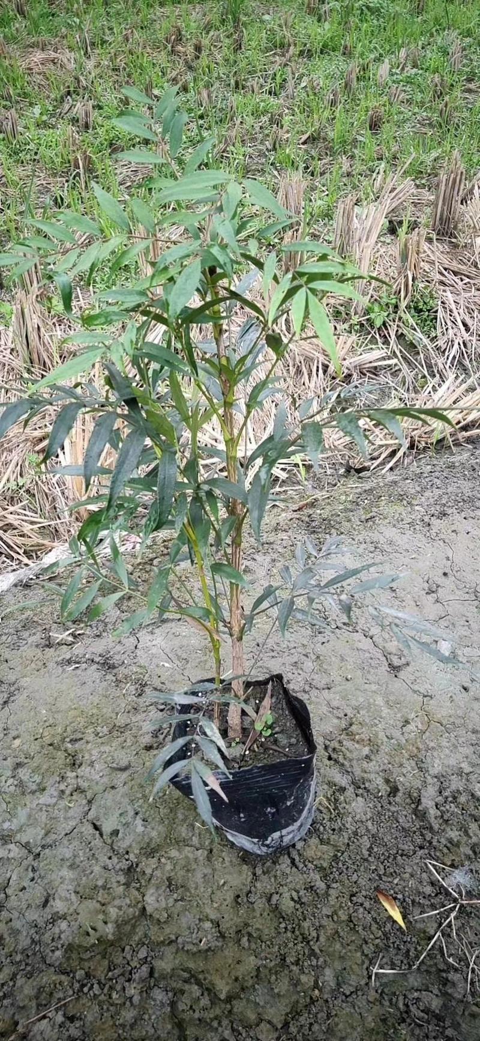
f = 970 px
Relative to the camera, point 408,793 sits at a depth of 1.51 metres.
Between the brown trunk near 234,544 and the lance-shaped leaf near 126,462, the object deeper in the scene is the brown trunk.
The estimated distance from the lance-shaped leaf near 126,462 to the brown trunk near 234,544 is 0.32 metres.
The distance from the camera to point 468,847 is 1.43 metres.
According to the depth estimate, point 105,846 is 1.46 metres from the camera.
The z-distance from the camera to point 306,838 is 1.46 metres.
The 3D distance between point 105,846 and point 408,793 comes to 0.47 metres.
